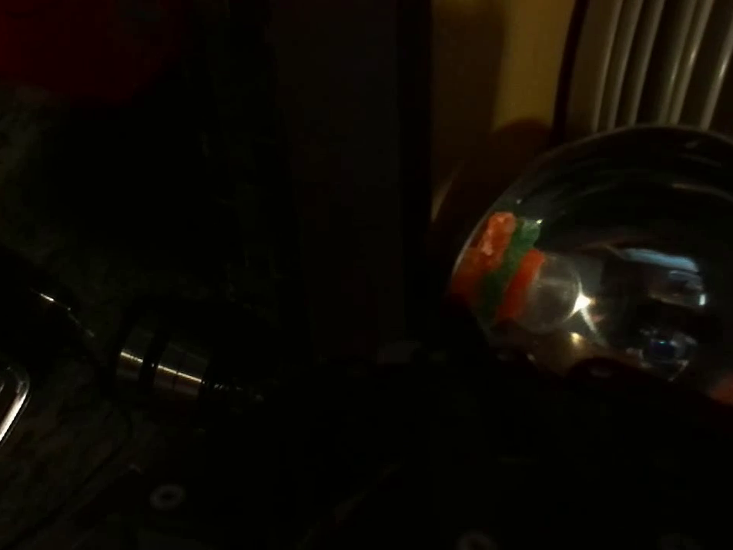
Identify the one closer to the camera: the point at (x=195, y=397) or the point at (x=15, y=416).
Answer:
point at (x=15, y=416)
From where the camera stands, is the point at (x=192, y=283) or the point at (x=591, y=348) closer?
Answer:
point at (x=591, y=348)
Range to the point at (x=679, y=370) in cm? Number only.
Answer:
21.6
how far the point at (x=163, y=283) from the point at (x=679, y=370)
Measure in cm. Number only.
Answer:
67.1
